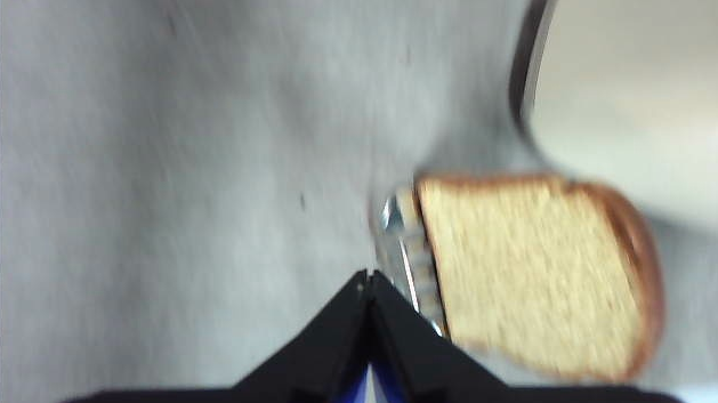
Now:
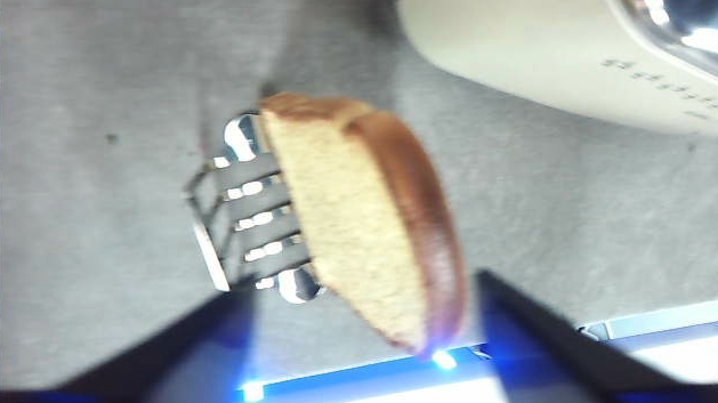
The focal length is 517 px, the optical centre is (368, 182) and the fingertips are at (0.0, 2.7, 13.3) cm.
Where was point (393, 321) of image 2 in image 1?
[578, 356]
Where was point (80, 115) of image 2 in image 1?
[283, 181]
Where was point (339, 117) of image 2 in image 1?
[555, 178]
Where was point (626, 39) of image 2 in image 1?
out of view
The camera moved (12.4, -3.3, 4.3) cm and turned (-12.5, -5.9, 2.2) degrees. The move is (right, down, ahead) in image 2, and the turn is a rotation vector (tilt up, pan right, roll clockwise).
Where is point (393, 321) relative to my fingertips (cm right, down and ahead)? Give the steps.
In image 1: (578, 356)
Lens distortion: small
Without the rotation = (578, 356) rotated by (12.5, 5.9, -2.2) degrees = (636, 233)
Parallax in x = 636 − 393 = 243 px
Pixels from centre = 636 − 368 = 268 px
Depth = (focal length × move right − pixels from centre × move ahead) ÷ parallax = (517 × 12.4 − 268 × 4.3) ÷ 243 = (6410.8 − 1152.4) ÷ 243 = 5258.4 ÷ 243 = 21.6 cm
Right of the camera = (x − centre x) × depth ÷ focal length = (393 − 368) × 21.6 ÷ 517 = 1.0 cm
Down from the camera = (y − centre y) × depth ÷ focal length = (321 − 182) × 21.6 ÷ 517 = 5.8 cm
From the fingertips = (right, down, depth) − fingertips = (1.0, 5.8, 21.6) − (0.0, 2.7, 13.3) = (1.0, 3.1, 8.3) cm
Is that point where the fingertips would close? no
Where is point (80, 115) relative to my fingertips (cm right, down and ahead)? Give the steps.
In image 1: (283, 181)
Lens distortion: small
Without the rotation = (283, 181) rotated by (12.5, 5.9, -2.2) degrees = (334, 69)
Parallax in x = 334 − 80 = 254 px
Pixels from centre = 334 − 368 = -34 px
Depth = (focal length × move right − pixels from centre × move ahead) ÷ parallax = (517 × 12.4 − (-34) × 4.3) ÷ 254 = (6410.8 − (-146.2)) ÷ 254 = 6557 ÷ 254 = 25.8 cm
Right of the camera ≈ -14.2 cm
Down from the camera ≈ -3.3 cm
From the fingertips = (right, down, depth) − fingertips = (-14.2, -3.3, 25.8) − (0.0, 2.7, 13.3) = (-14.2, -6.0, 12.5) cm
Is that point where the fingertips would close? no
